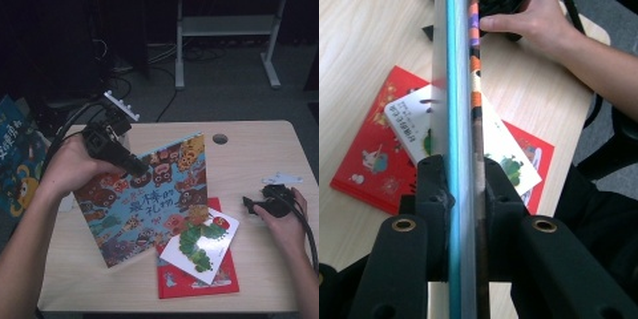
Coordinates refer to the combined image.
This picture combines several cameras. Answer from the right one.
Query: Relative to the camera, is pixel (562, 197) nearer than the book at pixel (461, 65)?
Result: No.
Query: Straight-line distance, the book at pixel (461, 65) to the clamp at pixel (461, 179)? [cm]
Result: 3.8 cm.
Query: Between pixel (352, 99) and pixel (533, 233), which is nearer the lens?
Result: Pixel (533, 233).
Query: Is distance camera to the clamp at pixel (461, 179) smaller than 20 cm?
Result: Yes.
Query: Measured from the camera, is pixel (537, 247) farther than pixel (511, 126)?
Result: No.
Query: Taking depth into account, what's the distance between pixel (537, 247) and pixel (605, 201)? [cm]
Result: 51.2 cm.
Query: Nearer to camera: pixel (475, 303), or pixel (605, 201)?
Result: Pixel (475, 303).
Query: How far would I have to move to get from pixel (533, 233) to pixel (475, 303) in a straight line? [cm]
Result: 2.3 cm.
